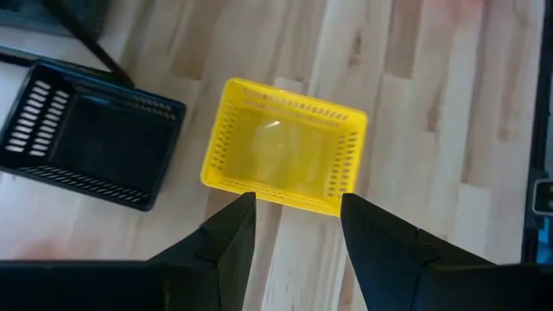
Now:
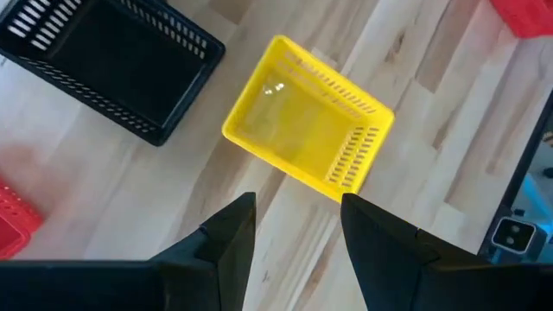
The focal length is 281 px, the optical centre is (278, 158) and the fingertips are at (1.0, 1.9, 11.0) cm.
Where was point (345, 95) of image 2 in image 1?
[314, 111]
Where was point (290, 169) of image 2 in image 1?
[284, 198]
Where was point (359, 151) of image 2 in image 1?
[345, 159]
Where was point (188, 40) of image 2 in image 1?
[156, 108]
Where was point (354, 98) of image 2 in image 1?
[323, 111]
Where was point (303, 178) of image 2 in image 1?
[300, 203]
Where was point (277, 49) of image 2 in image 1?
[235, 91]
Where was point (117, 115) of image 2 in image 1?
[107, 193]
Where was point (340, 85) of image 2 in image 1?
[305, 104]
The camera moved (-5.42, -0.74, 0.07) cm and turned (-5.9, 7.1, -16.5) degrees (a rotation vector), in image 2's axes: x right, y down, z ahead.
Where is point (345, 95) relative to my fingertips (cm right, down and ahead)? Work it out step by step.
In image 1: (314, 111)
Lens distortion: small
Corrected for the turn = (314, 111) rotated by (5.9, -7.1, 16.5) degrees = (296, 89)
Parallax in x = 296 - 345 = -49 px
Pixels from centre = 296 - 278 = 18 px
Depth = (focal length * move right - pixels from centre * move ahead) / parallax = (281 * (-5.42) - 18 * 0.07) / (-49) = (-1523.02 - 1.26) / (-49) = -1524.28 / (-49) = 31.1 cm
Right of the camera = (x - centre x) * depth / focal length = (345 - 278) * 31.1 / 281 = 7.4 cm
Down from the camera = (y - centre y) * depth / focal length = (95 - 158) * 31.1 / 281 = -7.0 cm
Offset = (right, down, depth) - fingertips = (7.4, -7.0, 31.1) - (1.0, 1.9, 11.0) = (6.4, -8.9, 20.1) cm
Would the fingertips close on that exact spot? no
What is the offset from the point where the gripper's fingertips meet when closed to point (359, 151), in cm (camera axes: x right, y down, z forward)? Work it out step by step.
In image 1: (345, 159)
Lens distortion: small
Corrected for the turn = (345, 159) rotated by (5.9, -7.1, 16.5) degrees = (311, 144)
Parallax in x = 311 - 359 = -48 px
Pixels from centre = 311 - 278 = 33 px
Depth = (focal length * move right - pixels from centre * move ahead) / parallax = (281 * (-5.42) - 33 * 0.07) / (-48) = (-1523.02 - 2.31) / (-48) = -1525.33 / (-48) = 31.8 cm
Right of the camera = (x - centre x) * depth / focal length = (359 - 278) * 31.8 / 281 = 9.2 cm
Down from the camera = (y - centre y) * depth / focal length = (151 - 158) * 31.8 / 281 = -0.8 cm
Offset = (right, down, depth) - fingertips = (9.2, -0.8, 31.8) - (1.0, 1.9, 11.0) = (8.2, -2.7, 20.8) cm
Would the fingertips close on that exact spot? no
